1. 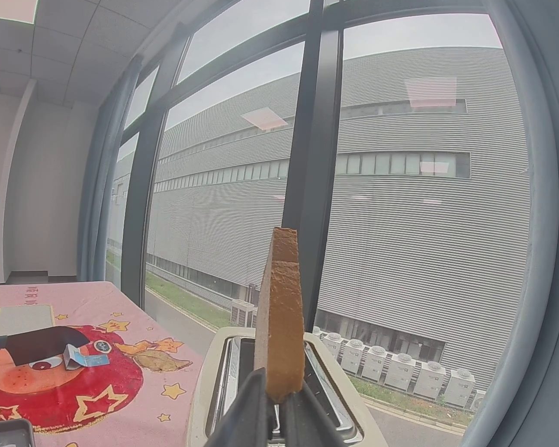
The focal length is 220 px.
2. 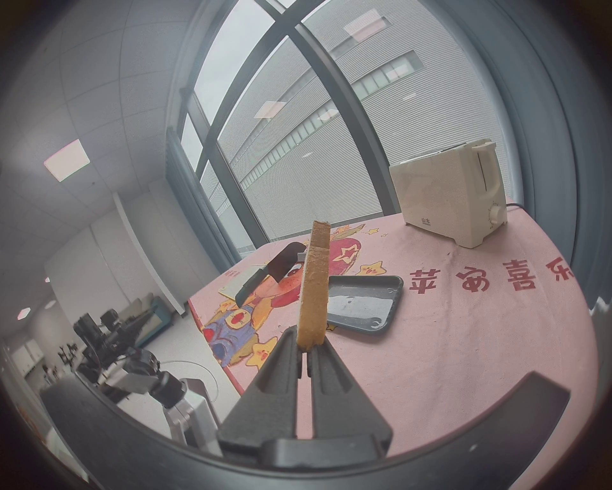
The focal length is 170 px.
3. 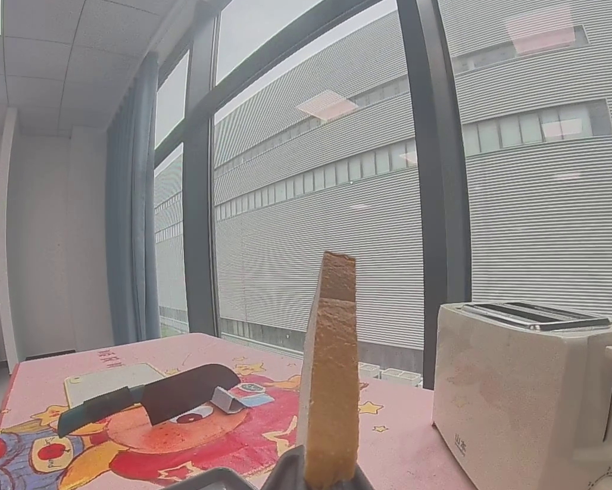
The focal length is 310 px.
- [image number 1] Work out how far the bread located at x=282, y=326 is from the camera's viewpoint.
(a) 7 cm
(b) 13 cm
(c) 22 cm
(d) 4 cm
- a
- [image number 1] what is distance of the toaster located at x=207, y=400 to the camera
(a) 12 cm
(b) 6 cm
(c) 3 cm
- a
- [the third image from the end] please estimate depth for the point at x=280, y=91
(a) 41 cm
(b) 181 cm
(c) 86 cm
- c
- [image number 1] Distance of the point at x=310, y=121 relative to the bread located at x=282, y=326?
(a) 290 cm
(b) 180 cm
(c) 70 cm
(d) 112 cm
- c
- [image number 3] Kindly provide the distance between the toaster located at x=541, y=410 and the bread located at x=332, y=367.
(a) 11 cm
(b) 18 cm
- b
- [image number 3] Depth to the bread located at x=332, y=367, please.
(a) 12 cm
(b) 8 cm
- b
